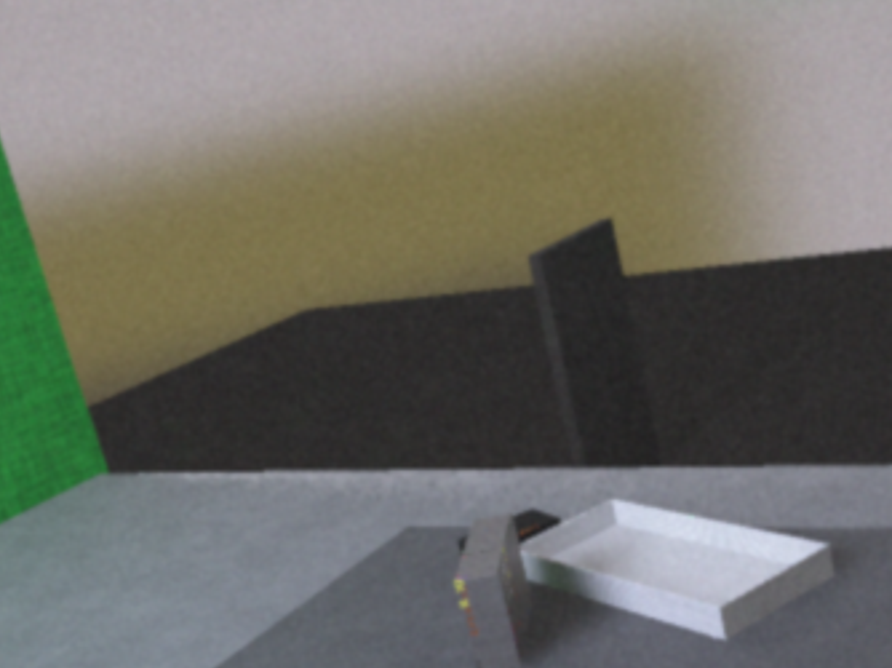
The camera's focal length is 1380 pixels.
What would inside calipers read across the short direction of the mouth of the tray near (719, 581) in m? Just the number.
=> 0.102
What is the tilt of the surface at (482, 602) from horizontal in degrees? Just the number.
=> 90
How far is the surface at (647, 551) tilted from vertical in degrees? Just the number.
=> 90
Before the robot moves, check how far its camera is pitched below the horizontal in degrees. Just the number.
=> 11
